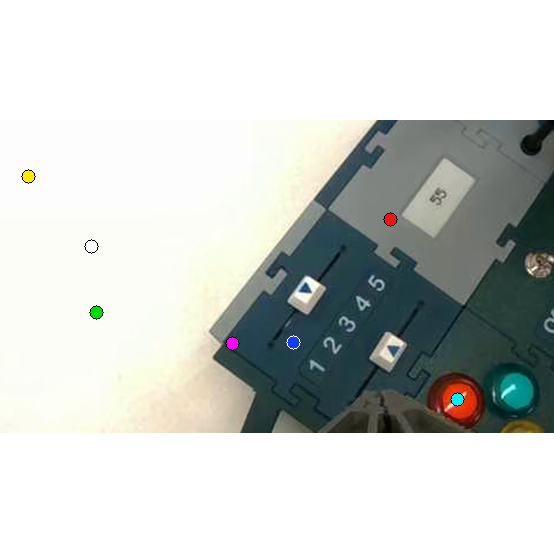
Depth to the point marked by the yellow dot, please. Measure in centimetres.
41.3
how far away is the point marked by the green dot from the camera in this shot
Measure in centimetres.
38.4
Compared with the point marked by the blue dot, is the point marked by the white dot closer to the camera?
no
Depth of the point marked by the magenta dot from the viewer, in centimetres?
28.6
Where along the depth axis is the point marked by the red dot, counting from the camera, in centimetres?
30.4
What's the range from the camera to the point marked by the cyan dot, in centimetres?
26.5
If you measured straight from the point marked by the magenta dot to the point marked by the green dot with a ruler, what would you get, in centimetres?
14.4
